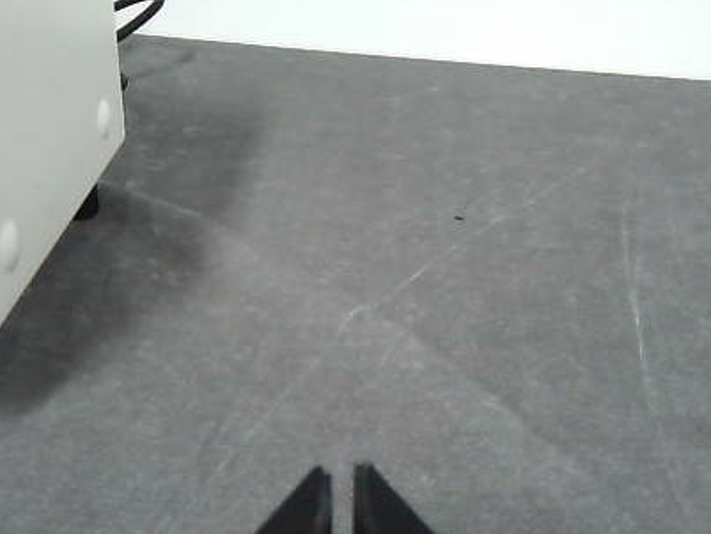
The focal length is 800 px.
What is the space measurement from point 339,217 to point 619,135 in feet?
0.811

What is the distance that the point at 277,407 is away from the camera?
304 mm

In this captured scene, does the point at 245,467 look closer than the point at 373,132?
Yes

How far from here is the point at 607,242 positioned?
0.438 m

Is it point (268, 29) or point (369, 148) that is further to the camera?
point (268, 29)

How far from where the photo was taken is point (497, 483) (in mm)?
279

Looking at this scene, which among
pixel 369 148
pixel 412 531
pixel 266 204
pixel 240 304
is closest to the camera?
pixel 412 531

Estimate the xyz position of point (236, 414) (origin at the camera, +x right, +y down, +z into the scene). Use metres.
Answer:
(-0.045, 0.056, 0.299)

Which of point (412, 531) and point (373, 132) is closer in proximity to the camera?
point (412, 531)

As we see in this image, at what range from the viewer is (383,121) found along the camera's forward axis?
0.562 meters

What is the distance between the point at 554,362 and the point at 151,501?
177 millimetres

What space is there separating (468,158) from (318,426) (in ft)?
0.890

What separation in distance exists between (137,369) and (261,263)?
0.097 metres

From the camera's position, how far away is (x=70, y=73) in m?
0.334

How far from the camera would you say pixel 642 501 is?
0.913ft

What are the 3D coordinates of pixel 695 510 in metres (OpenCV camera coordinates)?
(0.118, 0.084, 0.277)

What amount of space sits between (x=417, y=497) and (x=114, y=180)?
0.896ft

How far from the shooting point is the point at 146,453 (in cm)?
27.7

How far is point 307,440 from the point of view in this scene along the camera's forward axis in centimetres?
29.0

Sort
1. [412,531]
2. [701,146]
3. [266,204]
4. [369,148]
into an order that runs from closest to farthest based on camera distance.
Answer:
[412,531] < [266,204] < [369,148] < [701,146]

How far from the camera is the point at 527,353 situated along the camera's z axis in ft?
1.135

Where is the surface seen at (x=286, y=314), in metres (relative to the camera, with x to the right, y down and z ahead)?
(-0.031, 0.021, 0.356)

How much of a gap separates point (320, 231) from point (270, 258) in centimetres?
3.9
